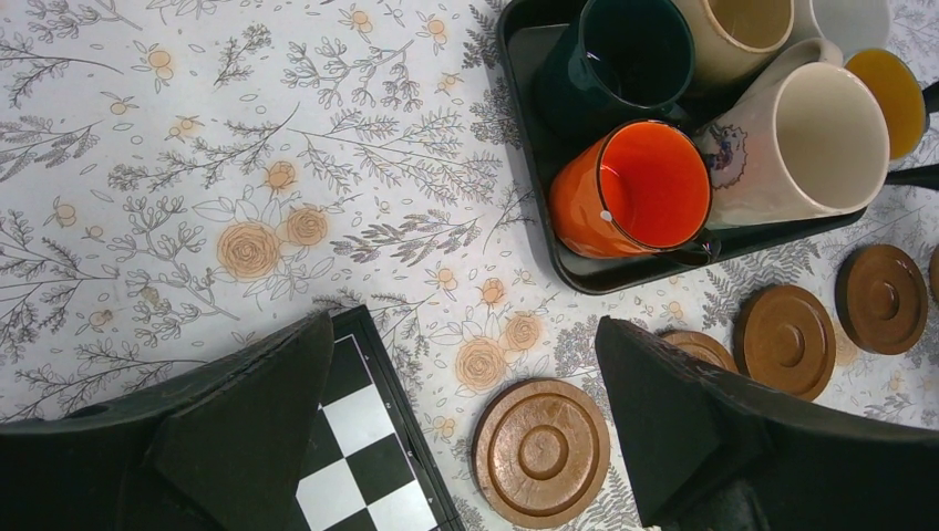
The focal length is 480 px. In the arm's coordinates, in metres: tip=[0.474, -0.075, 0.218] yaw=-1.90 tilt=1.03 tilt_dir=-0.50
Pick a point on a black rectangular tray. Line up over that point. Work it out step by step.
Black rectangular tray: pixel (585, 276)
Going straight down, the gripper lands at: (391, 331)
Offset right in the image ≈ 0.152 m
Offset up in the image ≈ 0.046 m
Image right, in the arm's axes = (cos(yaw), sin(yaw)) = (cos(-1.90), sin(-1.90)) = (-0.323, -0.946)
Image up, in the arm's axes = (-sin(yaw), cos(yaw)) = (0.946, -0.323)
Move = offset right · image right + offset up · image up = 0.152 · (-0.323, -0.946) + 0.046 · (0.946, -0.323) = (-0.006, -0.159) m
Target = tip + move = (0.474, -0.075) + (-0.006, -0.159) = (0.468, -0.234) m
Length of the move = √((-0.006)² + (-0.159)²) = 0.159 m
Already lined up (within 0.02 m)? 0.159 ≥ 0.02, so no
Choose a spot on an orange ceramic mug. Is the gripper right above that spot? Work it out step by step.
Orange ceramic mug: pixel (630, 190)
Going straight down, the gripper lands at: (391, 331)
Offset right in the image ≈ 0.188 m
Offset up in the image ≈ 0.115 m
Image right, in the arm's axes = (cos(yaw), sin(yaw)) = (cos(-1.90), sin(-1.90)) = (-0.323, -0.946)
Image up, in the arm's axes = (-sin(yaw), cos(yaw)) = (0.946, -0.323)
Move = offset right · image right + offset up · image up = 0.188 · (-0.323, -0.946) + 0.115 · (0.946, -0.323) = (0.048, -0.215) m
Target = tip + move = (0.474, -0.075) + (0.048, -0.215) = (0.522, -0.290) m
Length of the move = √(0.048² + (-0.215)²) = 0.220 m
Lined up (within 0.02 m)? 0.220 ≥ 0.02, so no
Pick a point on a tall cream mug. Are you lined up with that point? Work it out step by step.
Tall cream mug: pixel (796, 146)
Going straight down, the gripper lands at: (391, 331)
Offset right in the image ≈ 0.262 m
Offset up in the image ≈ 0.128 m
Image right, in the arm's axes = (cos(yaw), sin(yaw)) = (cos(-1.90), sin(-1.90)) = (-0.323, -0.946)
Image up, in the arm's axes = (-sin(yaw), cos(yaw)) = (0.946, -0.323)
Move = offset right · image right + offset up · image up = 0.262 · (-0.323, -0.946) + 0.128 · (0.946, -0.323) = (0.036, -0.289) m
Target = tip + move = (0.474, -0.075) + (0.036, -0.289) = (0.510, -0.364) m
Length of the move = √(0.036² + (-0.289)²) = 0.291 m
Lined up (within 0.02 m)? 0.291 ≥ 0.02, so no
